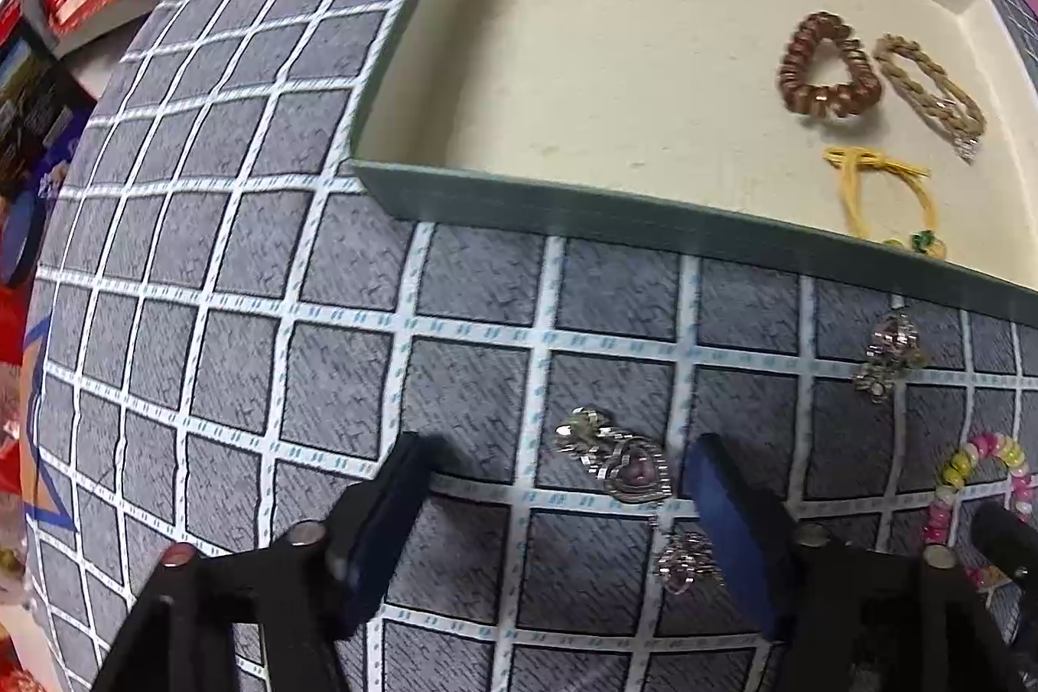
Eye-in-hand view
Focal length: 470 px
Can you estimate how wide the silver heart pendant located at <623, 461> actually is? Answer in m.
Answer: 0.015 m.
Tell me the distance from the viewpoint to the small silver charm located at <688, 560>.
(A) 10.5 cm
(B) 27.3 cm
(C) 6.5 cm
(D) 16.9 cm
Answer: A
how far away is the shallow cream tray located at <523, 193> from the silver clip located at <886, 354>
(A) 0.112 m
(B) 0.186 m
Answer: A
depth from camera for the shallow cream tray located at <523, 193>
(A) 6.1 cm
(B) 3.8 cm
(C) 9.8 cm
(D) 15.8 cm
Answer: C
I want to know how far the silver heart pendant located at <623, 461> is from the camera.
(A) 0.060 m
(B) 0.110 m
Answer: B
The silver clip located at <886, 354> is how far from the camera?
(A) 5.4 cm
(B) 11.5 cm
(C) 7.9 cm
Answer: B
